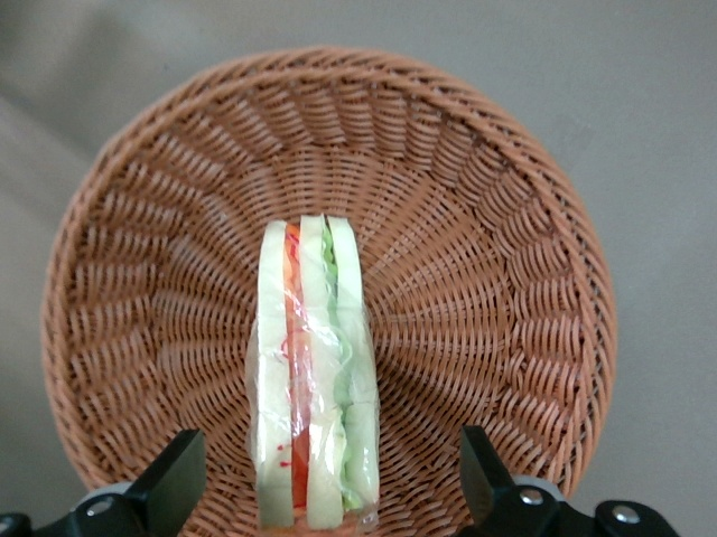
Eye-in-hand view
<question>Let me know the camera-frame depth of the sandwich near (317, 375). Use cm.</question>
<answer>18.0 cm</answer>
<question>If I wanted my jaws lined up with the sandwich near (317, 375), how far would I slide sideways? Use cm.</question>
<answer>0.6 cm to the left</answer>
